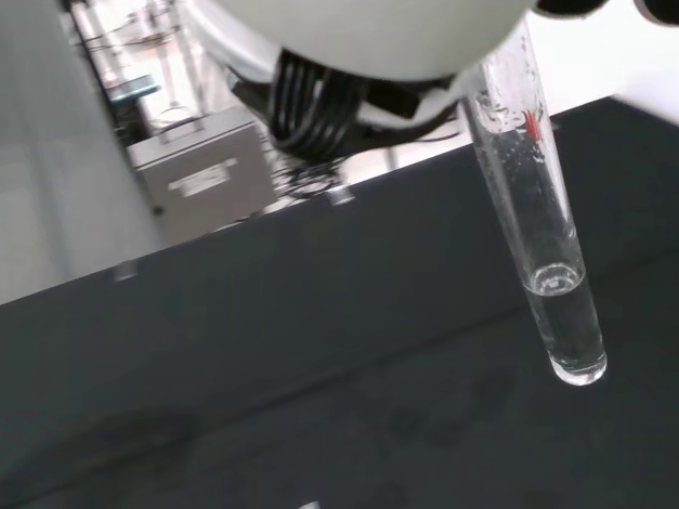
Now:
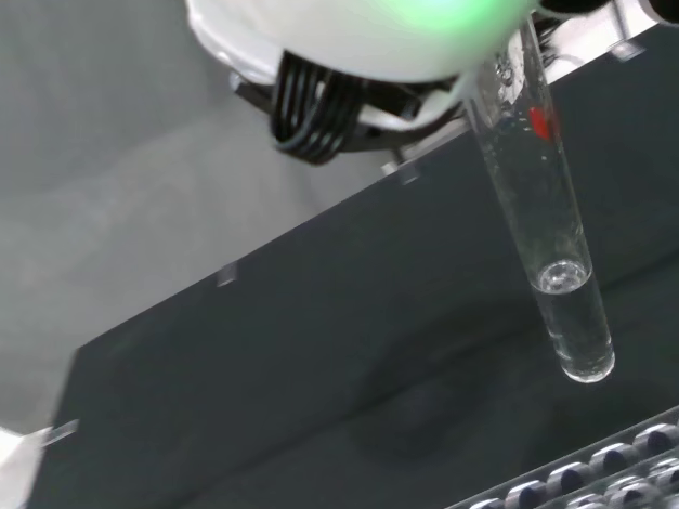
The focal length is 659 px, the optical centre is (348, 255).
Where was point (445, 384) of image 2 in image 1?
[78, 496]
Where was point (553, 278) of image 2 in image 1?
moved
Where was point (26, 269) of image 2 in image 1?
out of view
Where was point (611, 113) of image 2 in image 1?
[314, 247]
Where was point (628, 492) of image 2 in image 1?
out of view
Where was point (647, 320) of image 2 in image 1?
[277, 445]
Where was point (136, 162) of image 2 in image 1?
out of view
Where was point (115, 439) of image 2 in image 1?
out of view
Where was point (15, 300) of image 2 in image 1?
out of view
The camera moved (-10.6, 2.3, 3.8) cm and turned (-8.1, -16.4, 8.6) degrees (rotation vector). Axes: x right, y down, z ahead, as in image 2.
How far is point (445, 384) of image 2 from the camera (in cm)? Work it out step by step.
In image 1: (78, 496)
Lens distortion: small
Without the rotation = (78, 496) rotated by (8.1, 16.4, -8.6) degrees = (314, 403)
Disparity in x = 314 - 445 = -131 px
Pixels from centre = 314 - 348 = -34 px
Depth = (focal length × move right - pixels from centre × move ahead) / disparity = (659 × (-10.6) - (-34) × 3.8) / (-131) = (-6985.4 - (-129.2)) / (-131) = -6856.2 / (-131) = 52.3 cm
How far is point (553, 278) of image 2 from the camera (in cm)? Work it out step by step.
In image 1: it moved, so can't triangulate
Depth ≈ 34.5 cm
